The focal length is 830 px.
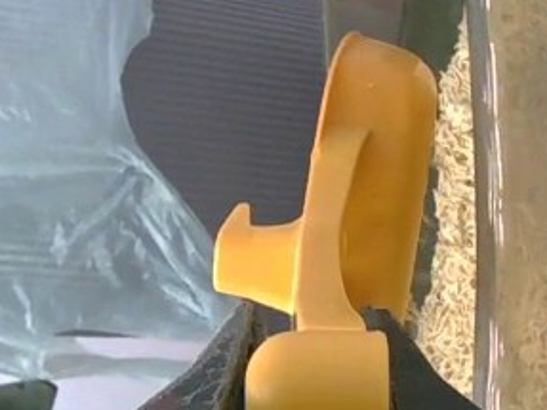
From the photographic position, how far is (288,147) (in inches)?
17.63

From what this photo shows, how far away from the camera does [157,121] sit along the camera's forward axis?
415 mm

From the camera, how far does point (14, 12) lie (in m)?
0.427

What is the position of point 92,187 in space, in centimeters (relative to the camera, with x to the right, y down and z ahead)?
(-8.8, -0.8, 41.7)

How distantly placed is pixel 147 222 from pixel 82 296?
52mm

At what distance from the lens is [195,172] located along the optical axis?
420 mm

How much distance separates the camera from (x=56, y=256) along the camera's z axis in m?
0.426

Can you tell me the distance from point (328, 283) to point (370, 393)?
0.186 feet

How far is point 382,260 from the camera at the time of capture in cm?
20.2

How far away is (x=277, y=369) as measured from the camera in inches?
4.05

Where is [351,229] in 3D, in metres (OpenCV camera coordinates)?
(0.019, 0.006, 0.201)

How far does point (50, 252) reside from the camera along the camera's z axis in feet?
1.396

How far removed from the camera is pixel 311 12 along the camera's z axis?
48.1 centimetres

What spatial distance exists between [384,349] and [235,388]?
0.021m

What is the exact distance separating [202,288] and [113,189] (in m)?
0.066

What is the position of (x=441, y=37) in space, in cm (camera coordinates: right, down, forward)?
(7.8, -7.8, 37.7)
